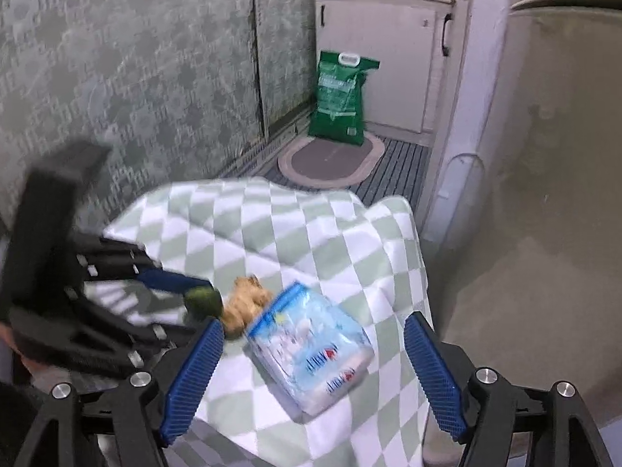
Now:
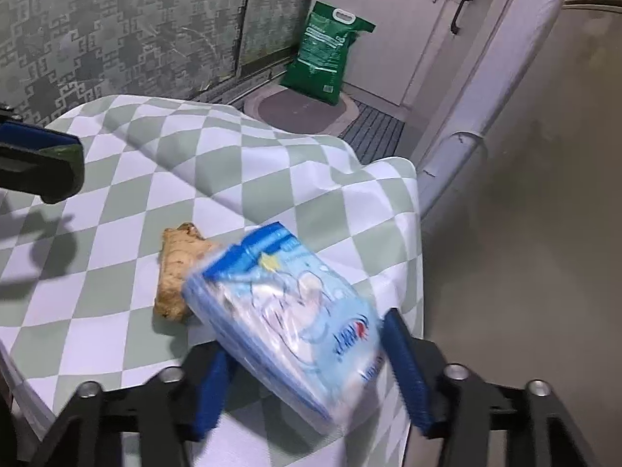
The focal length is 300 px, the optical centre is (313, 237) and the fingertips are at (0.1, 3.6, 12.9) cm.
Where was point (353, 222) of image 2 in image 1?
[353, 254]
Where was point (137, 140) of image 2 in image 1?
[197, 220]
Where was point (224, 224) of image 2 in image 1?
[268, 270]
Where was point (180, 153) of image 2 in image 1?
[230, 225]
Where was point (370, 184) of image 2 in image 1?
[364, 226]
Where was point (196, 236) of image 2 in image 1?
[253, 282]
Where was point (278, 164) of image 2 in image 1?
[298, 223]
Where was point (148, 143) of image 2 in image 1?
[205, 222]
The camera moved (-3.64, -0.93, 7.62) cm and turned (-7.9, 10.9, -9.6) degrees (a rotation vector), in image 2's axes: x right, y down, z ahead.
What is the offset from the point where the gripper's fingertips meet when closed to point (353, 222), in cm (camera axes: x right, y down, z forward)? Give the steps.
In image 1: (353, 254)
Lens distortion: small
With the camera's turn undone = (353, 254) rotated by (7.9, -10.9, 9.6) degrees = (296, 214)
Shift in x = 296 − 353 = -57 px
Pixels from centre = 296 − 313 = -17 px
Depth = (focal length × move right − pixels from centre × move ahead) / shift = (300 × (-3.64) − (-17) × 7.62) / (-57) = (-1092 − (-129.54)) / (-57) = -962.46 / (-57) = 16.9 cm
Right of the camera = (x − centre x) × depth / focal length = (353 − 313) × 16.9 / 300 = 2.3 cm
Down from the camera = (y − centre y) × depth / focal length = (222 − 237) × 16.9 / 300 = -0.8 cm
From the fingertips = (right, down, depth) − fingertips = (2.3, -0.8, 16.9) − (0.1, 3.6, 12.9) = (2.2, -4.4, 4.0) cm
Between the fingers? no
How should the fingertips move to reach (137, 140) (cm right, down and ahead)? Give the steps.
In image 1: (197, 220)
Lens distortion: too large to triangulate
Estimated depth ≈ 17.7 cm
Right of the camera ≈ -12.4 cm
Down from the camera ≈ -6.8 cm
From the fingertips = (right, down, depth) − fingertips = (-12.4, -6.8, 17.7) − (0.1, 3.6, 12.9) = (-12.5, -10.4, 4.8) cm
Between the fingers? no
